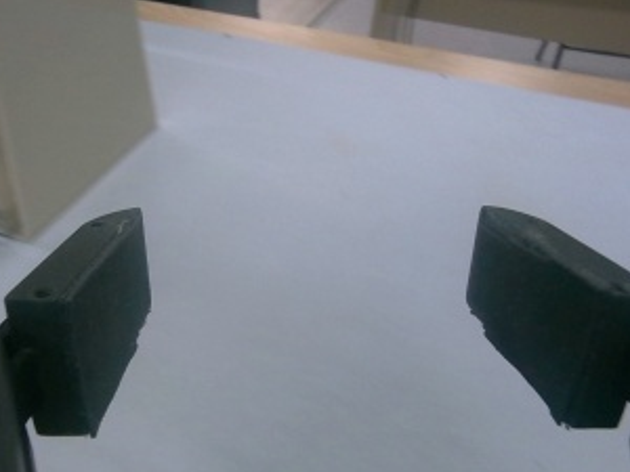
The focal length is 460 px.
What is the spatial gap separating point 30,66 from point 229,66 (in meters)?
0.206

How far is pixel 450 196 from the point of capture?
0.281 m

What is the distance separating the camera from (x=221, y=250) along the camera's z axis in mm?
236

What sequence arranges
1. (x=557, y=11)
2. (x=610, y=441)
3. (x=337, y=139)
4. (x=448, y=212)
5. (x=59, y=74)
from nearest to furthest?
(x=610, y=441)
(x=59, y=74)
(x=448, y=212)
(x=337, y=139)
(x=557, y=11)

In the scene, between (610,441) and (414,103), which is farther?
(414,103)

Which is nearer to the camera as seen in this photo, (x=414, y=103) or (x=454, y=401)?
(x=454, y=401)

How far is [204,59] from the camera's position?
0.390 meters

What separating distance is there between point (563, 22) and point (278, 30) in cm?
110.2

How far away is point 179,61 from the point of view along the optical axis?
1.262 ft

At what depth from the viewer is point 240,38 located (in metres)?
0.425

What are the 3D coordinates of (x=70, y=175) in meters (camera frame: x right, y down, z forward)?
(-0.135, -0.034, 0.241)

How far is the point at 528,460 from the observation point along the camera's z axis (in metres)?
0.175

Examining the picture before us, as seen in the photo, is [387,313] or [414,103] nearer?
[387,313]

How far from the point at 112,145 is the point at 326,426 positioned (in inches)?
7.99

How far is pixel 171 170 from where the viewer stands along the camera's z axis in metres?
0.278

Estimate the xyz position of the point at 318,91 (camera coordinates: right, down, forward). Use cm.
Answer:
(0.2, -11.4, 36.1)

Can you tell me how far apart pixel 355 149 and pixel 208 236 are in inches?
4.78

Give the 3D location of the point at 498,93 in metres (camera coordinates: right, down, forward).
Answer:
(0.144, -0.113, 0.374)

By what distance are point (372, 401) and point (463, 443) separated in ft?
0.118

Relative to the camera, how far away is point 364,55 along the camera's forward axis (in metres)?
0.462

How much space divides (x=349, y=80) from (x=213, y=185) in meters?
0.169

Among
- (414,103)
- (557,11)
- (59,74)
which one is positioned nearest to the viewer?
(59,74)

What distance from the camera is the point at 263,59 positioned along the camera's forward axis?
15.60 inches
